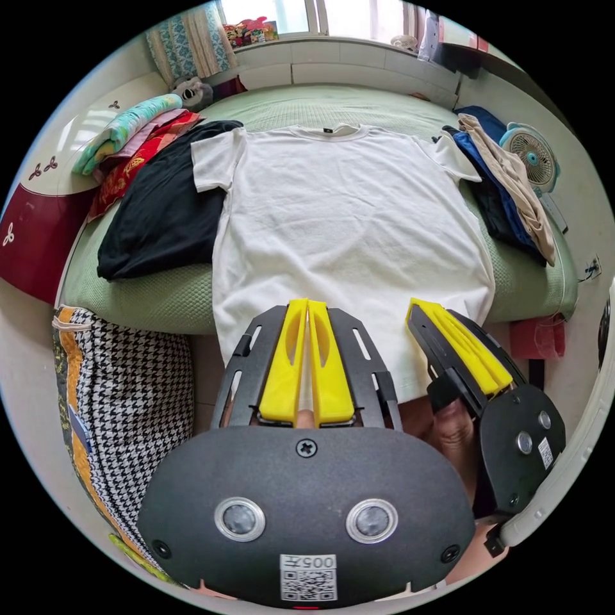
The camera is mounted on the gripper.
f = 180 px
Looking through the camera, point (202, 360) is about 26.6 inches away.
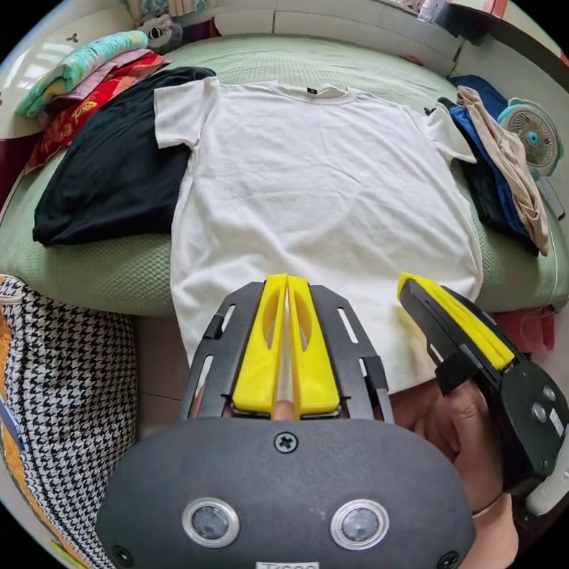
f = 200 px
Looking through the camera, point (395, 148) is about 11.6 inches away.
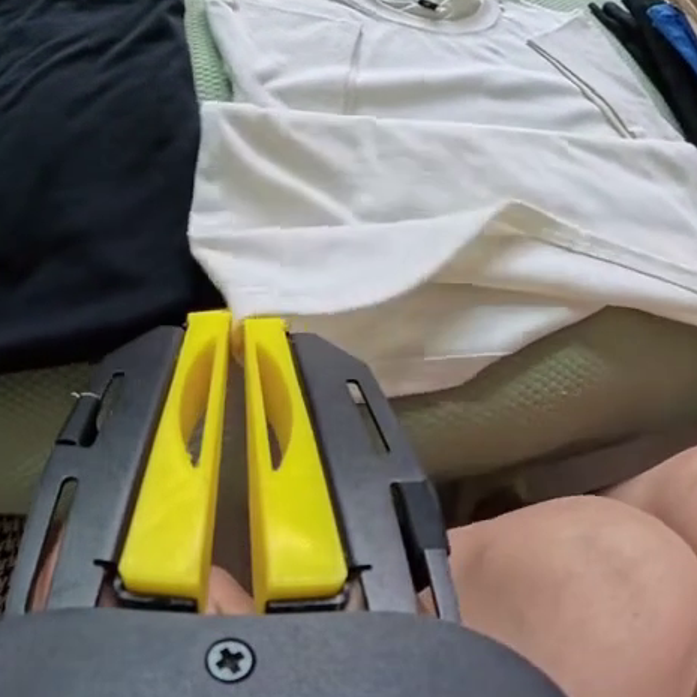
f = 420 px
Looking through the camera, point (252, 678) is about 1.8 inches away.
